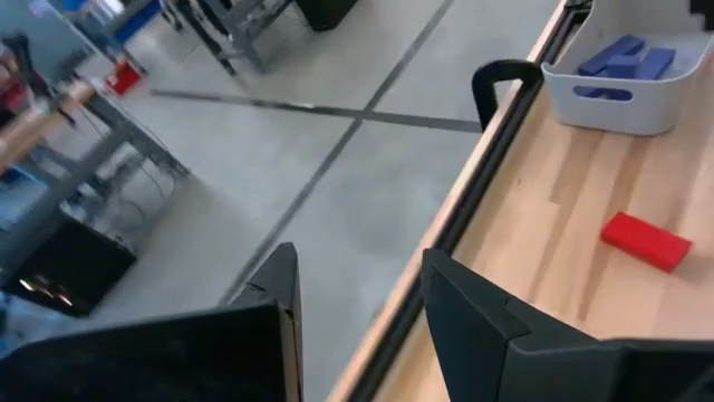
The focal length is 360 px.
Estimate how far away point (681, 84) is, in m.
0.331
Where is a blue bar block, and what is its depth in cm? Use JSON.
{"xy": [628, 45], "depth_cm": 45.4}
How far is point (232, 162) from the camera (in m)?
2.586
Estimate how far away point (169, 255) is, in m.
2.263
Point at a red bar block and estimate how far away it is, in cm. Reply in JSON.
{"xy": [636, 236], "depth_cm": 32.3}
